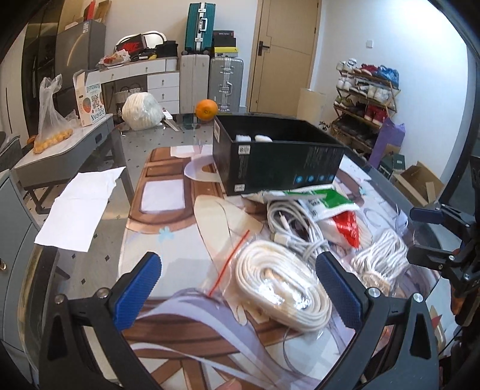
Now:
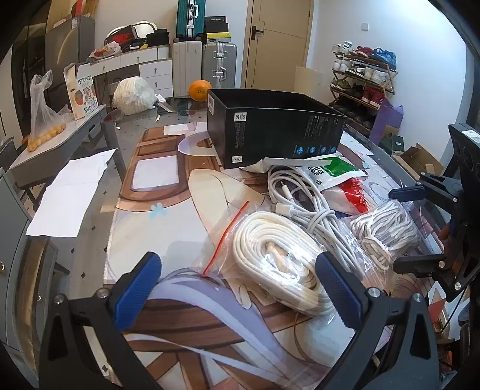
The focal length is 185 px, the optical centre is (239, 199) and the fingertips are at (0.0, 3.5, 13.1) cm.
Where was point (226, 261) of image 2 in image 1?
[229, 284]
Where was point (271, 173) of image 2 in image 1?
[270, 204]
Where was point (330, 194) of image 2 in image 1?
[323, 225]
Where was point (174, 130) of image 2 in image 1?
[180, 152]
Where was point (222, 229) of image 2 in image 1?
[225, 256]
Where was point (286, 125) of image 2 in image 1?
[287, 157]
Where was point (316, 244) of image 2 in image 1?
[309, 271]
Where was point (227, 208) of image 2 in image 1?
[230, 235]
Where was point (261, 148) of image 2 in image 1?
[263, 177]
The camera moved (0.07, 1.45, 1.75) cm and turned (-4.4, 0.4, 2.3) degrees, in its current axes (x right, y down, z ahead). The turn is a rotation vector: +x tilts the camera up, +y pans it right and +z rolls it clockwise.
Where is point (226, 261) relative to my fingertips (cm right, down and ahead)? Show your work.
Same point in image 1: (229, 284)
Lens distortion: small
Without the rotation = (229, 284) rotated by (4.4, -0.4, -2.3) degrees = (231, 268)
Parallax in y = 268 - 261 = 7 px, too small to triangulate
Depth ~ 13.3 cm
Right of the camera = (x - centre x) * depth / focal length = (226 - 239) * 13.3 / 185 = -0.9 cm
Down from the camera = (y - centre y) * depth / focal length = (261 - 199) * 13.3 / 185 = 4.5 cm
From the fingertips = (right, down, depth) - fingertips = (-0.9, 4.5, 13.3) - (0.0, 3.5, 13.1) = (-0.9, 1.0, 0.2) cm
If I closed now, would that point be between the fingertips? maybe
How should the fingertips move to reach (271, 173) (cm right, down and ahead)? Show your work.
Same point in image 1: (270, 204)
Lens distortion: small
Without the rotation = (270, 204) rotated by (4.4, -0.4, -2.3) degrees = (269, 189)
Parallax in y = 189 - 173 = 16 px
Pixels from centre = 189 - 199 = -10 px
Depth = (focal length * move down - pixels from centre * move ahead) / parallax = (185 * 1.45 - (-10) * 1.75) / 16 = (268.25 - (-17.5)) / 16 = 285.75 / 16 = 17.9 cm
Right of the camera = (x - centre x) * depth / focal length = (271 - 239) * 17.9 / 185 = 3.1 cm
Down from the camera = (y - centre y) * depth / focal length = (173 - 199) * 17.9 / 185 = -2.5 cm
From the fingertips = (right, down, depth) - fingertips = (3.1, -2.5, 17.9) - (0.0, 3.5, 13.1) = (3.1, -6.0, 4.8) cm
If I closed now, would that point be between the fingertips? no
